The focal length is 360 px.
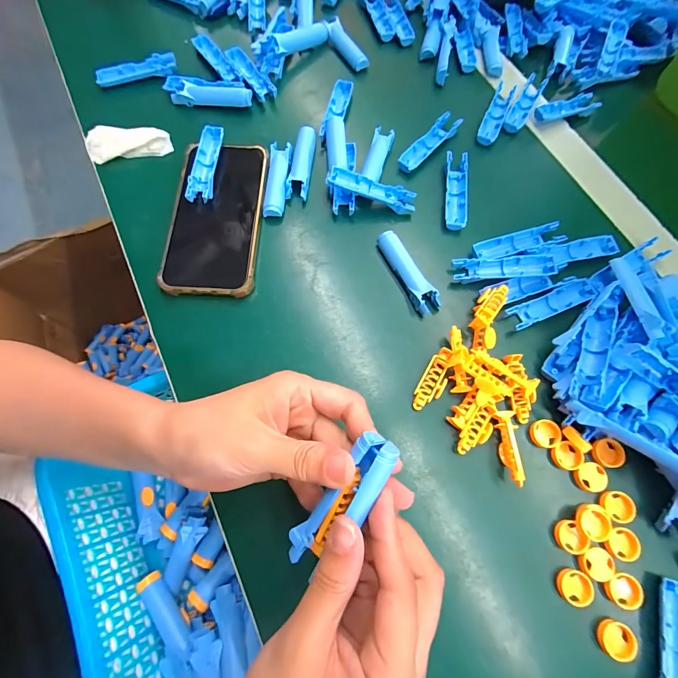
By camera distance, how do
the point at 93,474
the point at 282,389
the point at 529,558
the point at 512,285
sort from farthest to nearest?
the point at 93,474
the point at 512,285
the point at 529,558
the point at 282,389

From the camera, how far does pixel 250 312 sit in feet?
0.970

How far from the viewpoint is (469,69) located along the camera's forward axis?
1.267 feet

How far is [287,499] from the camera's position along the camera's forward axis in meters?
0.242

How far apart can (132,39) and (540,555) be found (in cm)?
70.2

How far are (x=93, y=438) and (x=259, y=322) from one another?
0.133 metres

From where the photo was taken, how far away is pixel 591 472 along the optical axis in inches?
9.66

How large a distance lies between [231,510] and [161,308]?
163mm

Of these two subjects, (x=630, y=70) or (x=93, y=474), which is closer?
(x=93, y=474)

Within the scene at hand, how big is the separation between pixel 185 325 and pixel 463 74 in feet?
1.267

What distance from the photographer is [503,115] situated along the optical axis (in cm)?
35.9

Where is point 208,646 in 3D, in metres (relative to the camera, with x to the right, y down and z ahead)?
(-0.094, 0.222, 0.261)

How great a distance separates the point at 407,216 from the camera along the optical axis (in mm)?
324

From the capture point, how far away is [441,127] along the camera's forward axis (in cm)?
34.9

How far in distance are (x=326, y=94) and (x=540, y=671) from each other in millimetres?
487

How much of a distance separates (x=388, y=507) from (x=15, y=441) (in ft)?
0.848

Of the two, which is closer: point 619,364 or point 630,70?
point 619,364

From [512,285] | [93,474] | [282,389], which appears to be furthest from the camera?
[93,474]

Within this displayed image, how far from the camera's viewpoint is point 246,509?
9.51 inches

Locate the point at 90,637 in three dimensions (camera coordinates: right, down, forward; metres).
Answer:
(-0.173, 0.207, 0.250)

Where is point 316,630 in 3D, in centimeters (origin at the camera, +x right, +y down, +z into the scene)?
(-0.9, 12.0, 14.9)

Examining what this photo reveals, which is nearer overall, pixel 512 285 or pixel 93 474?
pixel 512 285

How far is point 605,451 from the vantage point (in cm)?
25.3
